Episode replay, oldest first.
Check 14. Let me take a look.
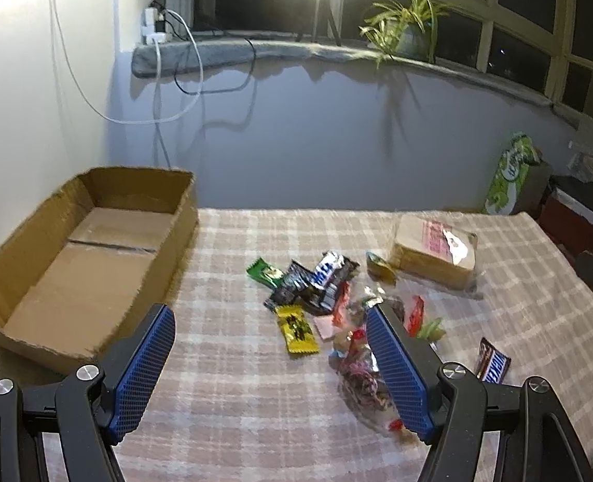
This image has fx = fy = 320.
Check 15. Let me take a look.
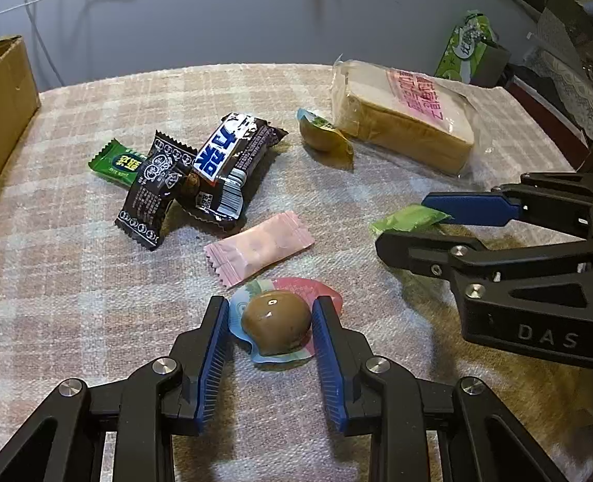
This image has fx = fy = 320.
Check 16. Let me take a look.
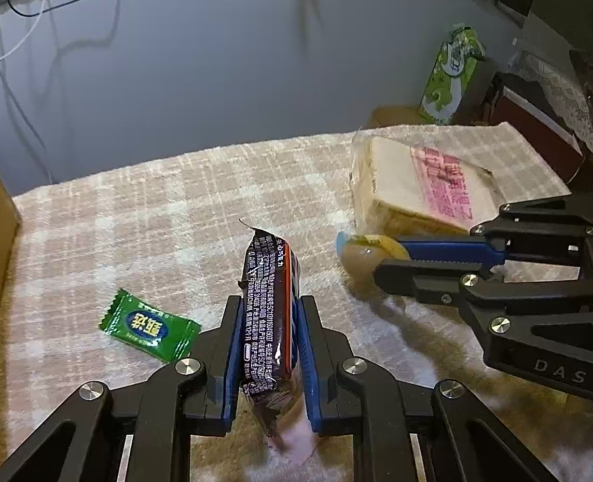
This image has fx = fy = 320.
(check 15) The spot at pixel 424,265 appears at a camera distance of 12.7 centimeters.
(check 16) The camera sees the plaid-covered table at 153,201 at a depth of 19.3 centimeters.
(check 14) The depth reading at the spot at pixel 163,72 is 62.5 centimeters.
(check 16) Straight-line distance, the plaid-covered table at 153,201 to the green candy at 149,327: 9.0 centimeters.
